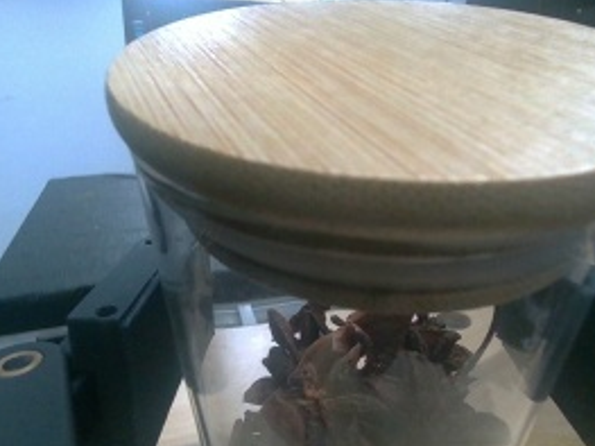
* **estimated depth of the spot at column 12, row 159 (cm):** 161.3
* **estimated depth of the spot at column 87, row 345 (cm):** 7.2
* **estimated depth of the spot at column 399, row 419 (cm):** 6.2
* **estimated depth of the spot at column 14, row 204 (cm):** 164.6
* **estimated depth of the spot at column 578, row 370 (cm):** 7.8
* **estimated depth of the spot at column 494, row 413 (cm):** 6.5
